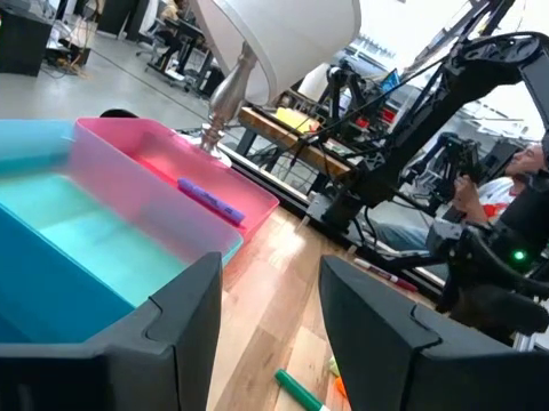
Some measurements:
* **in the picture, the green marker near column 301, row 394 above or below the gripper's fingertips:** below
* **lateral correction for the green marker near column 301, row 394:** right
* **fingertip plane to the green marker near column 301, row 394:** 6 in
